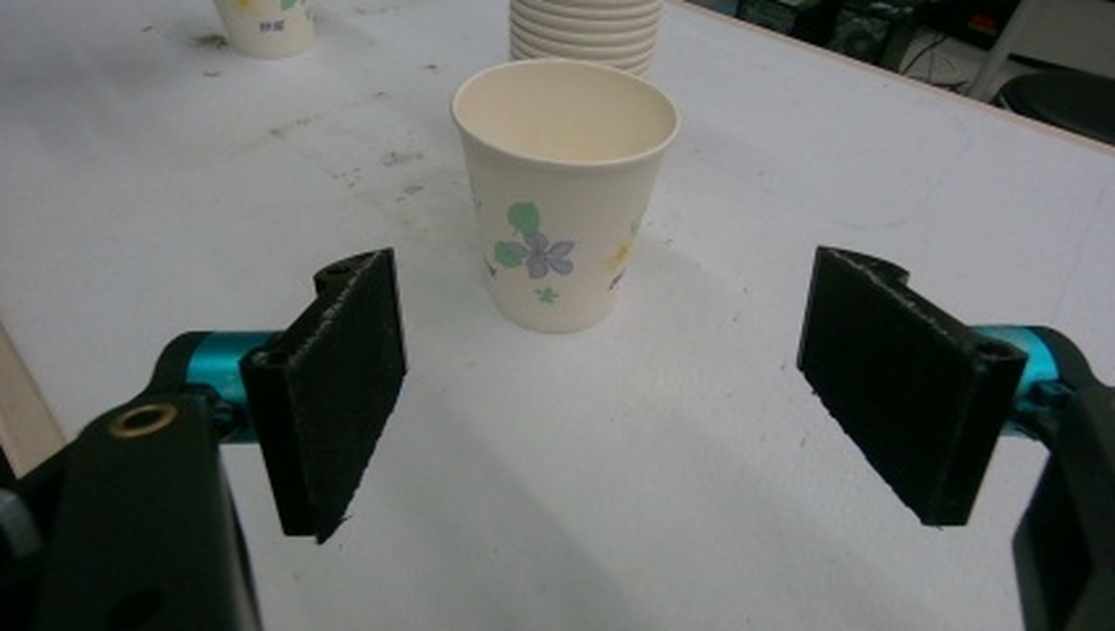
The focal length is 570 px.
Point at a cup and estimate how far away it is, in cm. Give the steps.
Pixel: (566, 124)
Opposite edges: (497, 300), (583, 63)
Size in pixels = √((583 − 497)² + (300 − 63)²) = 252 px
True size ≈ 9.2 cm
Distance from the camera = focal length × true size ÷ size in pixels = 570 × 9.2 ÷ 252 = 20.8 cm
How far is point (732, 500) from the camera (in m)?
0.178
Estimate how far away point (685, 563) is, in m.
0.163
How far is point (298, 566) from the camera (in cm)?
15.7
